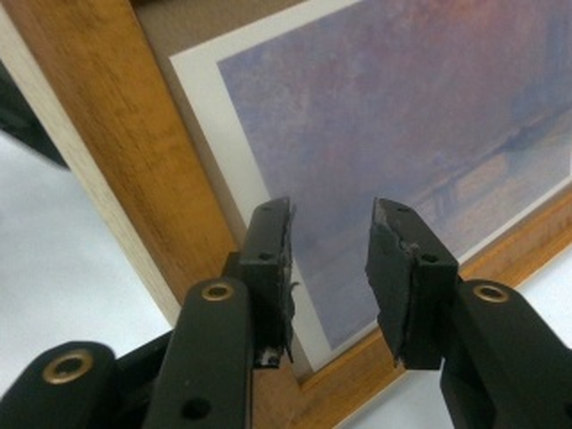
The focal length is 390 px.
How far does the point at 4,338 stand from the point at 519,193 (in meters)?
0.278

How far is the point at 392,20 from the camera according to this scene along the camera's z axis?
0.121 m

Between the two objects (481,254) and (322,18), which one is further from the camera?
(481,254)

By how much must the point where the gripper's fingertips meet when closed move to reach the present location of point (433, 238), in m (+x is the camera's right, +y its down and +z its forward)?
(0.021, -0.001, -0.029)

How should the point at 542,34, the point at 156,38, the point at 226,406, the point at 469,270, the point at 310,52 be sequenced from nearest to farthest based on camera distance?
the point at 226,406, the point at 156,38, the point at 310,52, the point at 542,34, the point at 469,270

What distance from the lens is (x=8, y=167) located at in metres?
0.294

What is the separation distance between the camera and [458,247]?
179 millimetres

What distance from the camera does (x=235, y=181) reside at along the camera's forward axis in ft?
0.353

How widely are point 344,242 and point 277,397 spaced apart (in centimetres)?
6.1

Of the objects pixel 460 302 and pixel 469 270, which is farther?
pixel 469 270

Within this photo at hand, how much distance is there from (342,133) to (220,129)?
0.137 feet

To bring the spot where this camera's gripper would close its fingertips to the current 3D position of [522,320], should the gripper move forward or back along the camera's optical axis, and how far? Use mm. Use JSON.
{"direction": "back", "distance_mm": 51}

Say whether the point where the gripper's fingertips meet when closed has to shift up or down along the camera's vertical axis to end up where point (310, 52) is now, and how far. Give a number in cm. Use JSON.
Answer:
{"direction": "up", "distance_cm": 5.4}

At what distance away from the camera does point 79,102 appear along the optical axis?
85mm

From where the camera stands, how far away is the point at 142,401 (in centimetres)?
6.3

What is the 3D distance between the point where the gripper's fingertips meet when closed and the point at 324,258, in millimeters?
23

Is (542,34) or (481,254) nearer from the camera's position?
(542,34)

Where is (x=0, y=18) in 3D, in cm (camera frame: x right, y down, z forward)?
(-5.5, -3.8, 7.5)

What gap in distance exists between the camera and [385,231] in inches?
3.70

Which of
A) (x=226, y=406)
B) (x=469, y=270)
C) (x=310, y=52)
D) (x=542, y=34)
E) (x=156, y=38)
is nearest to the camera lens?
(x=226, y=406)

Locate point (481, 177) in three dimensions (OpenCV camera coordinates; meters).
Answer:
(0.086, -0.016, 0.170)

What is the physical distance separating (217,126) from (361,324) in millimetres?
105

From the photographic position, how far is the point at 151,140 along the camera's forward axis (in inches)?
3.78

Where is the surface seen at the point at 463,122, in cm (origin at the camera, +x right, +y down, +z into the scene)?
(7.1, -3.7, 15.3)

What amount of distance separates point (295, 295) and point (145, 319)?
0.111 meters

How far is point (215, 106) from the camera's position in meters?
0.105

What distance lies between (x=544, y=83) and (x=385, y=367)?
0.474ft
